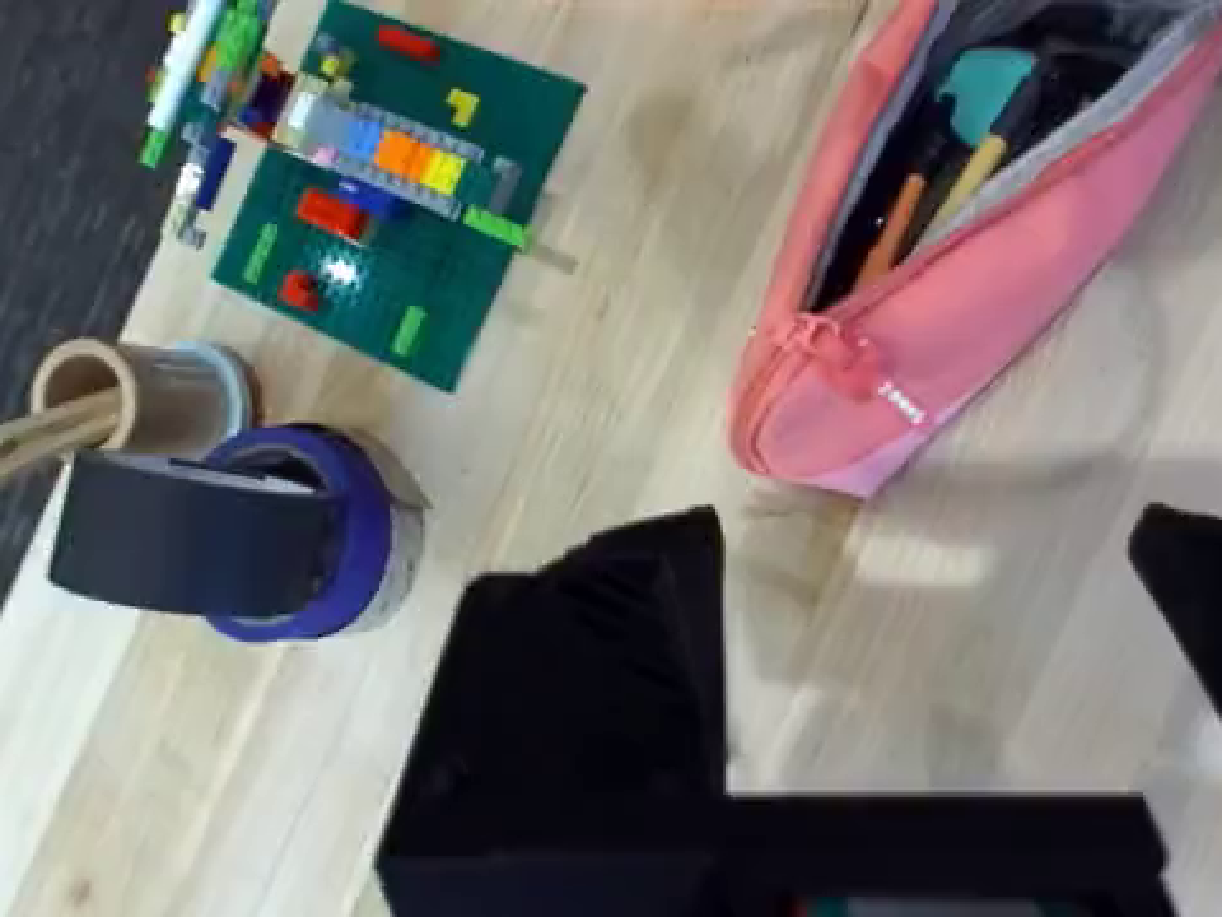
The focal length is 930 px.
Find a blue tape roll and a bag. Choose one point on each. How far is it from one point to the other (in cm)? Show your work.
Blue tape roll: pixel (309, 449), depth: about 40.6 cm
Bag: pixel (869, 360), depth: about 30.2 cm
Difference across the image: about 23.0 cm
Depth difference = 40.6 - 30.2 = 10.4 cm
Distance = sqrt(difference across the image^2 + depth difference^2) = sqrt(23.0^2 + 10.4^2) = 25.2 cm
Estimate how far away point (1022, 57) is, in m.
0.359
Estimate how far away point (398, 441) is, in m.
0.454
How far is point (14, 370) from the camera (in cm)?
172.1
